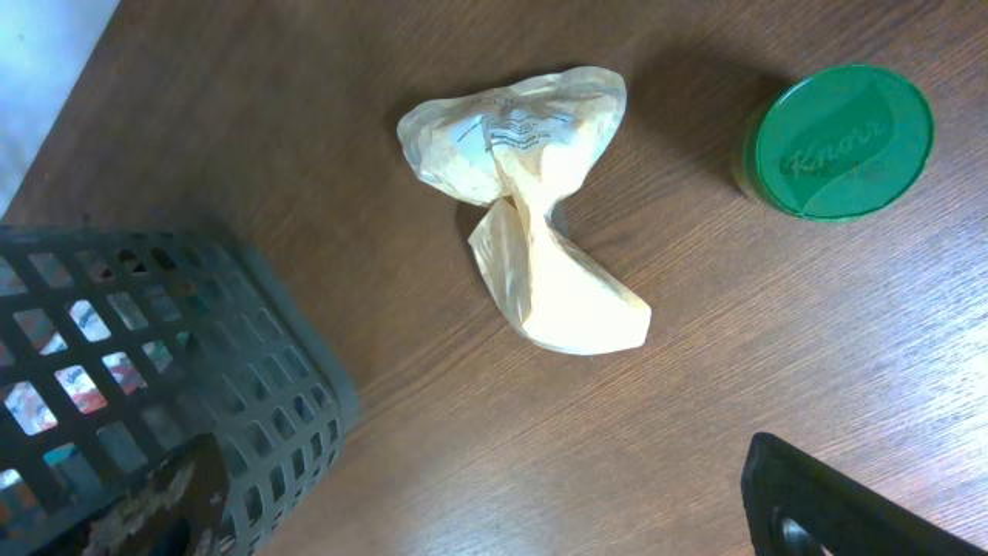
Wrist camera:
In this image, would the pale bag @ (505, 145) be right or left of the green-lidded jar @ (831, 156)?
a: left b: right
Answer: a
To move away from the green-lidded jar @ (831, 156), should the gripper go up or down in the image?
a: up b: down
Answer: b
